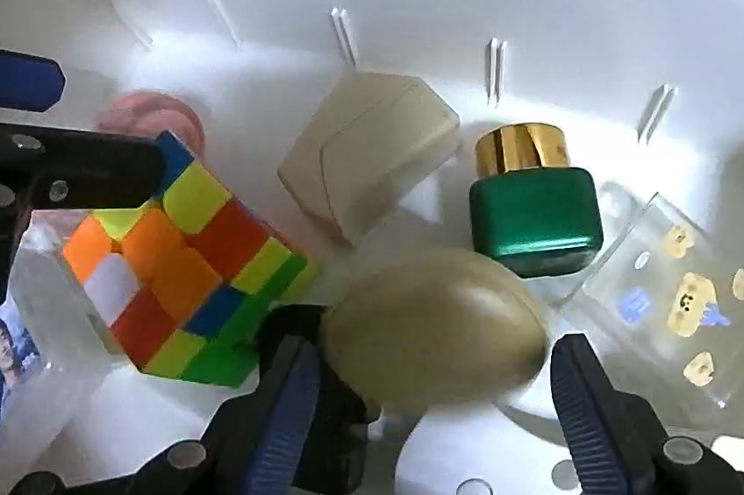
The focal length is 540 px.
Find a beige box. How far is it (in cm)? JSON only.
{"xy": [376, 151], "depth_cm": 17.4}
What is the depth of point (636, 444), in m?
0.079
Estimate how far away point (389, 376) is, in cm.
12.8
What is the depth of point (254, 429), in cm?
8.3
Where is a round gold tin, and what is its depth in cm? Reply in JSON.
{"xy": [438, 326], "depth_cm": 12.0}
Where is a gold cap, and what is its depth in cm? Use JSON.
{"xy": [524, 147], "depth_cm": 16.1}
